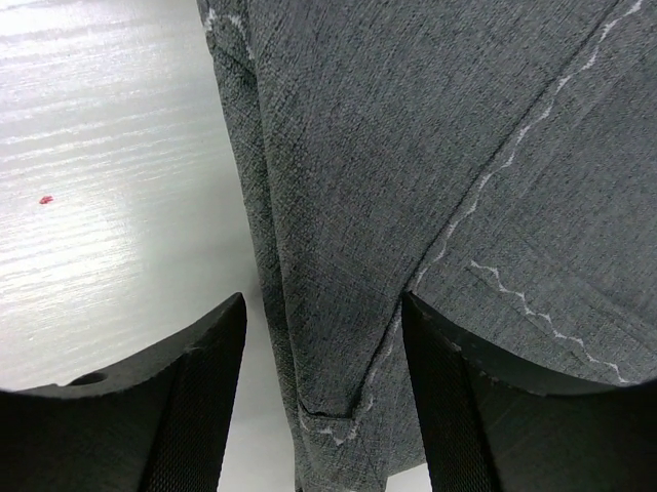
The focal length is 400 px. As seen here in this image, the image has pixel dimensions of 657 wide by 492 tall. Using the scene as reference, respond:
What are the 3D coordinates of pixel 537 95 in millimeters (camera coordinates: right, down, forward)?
(80, -57, 150)

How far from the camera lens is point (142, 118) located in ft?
0.413

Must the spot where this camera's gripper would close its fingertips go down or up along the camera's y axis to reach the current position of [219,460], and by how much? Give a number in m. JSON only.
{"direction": "down", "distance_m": 0.040}

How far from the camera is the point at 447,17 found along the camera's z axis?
13.6 cm

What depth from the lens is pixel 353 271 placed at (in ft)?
0.463

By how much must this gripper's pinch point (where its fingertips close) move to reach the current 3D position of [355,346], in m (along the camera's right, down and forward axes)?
(0.013, 0.016, 0.000)

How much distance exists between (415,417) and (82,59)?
19.1 cm

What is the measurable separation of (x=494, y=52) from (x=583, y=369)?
161mm

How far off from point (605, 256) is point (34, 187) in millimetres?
249

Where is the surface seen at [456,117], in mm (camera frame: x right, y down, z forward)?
(48, -48, 148)

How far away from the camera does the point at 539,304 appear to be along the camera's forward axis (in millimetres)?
192

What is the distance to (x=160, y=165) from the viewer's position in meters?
0.132

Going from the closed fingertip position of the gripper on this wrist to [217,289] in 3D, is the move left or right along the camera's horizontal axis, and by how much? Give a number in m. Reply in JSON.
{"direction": "left", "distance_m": 0.039}

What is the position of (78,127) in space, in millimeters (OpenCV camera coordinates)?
(-76, -37, 121)

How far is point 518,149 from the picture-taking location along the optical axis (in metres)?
0.156

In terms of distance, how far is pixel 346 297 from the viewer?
0.141 metres

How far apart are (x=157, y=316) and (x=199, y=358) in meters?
0.060

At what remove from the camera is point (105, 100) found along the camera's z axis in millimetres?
121

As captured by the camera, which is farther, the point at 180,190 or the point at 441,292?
the point at 441,292

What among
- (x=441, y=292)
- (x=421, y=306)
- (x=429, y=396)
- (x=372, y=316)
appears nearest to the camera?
(x=429, y=396)

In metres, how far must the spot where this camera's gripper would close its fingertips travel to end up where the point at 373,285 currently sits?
0.020

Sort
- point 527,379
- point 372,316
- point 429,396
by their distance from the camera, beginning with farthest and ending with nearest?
point 372,316, point 429,396, point 527,379

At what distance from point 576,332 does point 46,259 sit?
0.230 m

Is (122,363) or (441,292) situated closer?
(122,363)

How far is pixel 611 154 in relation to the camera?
0.610 feet

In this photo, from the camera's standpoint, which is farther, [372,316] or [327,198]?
[372,316]

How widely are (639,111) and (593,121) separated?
0.027 meters
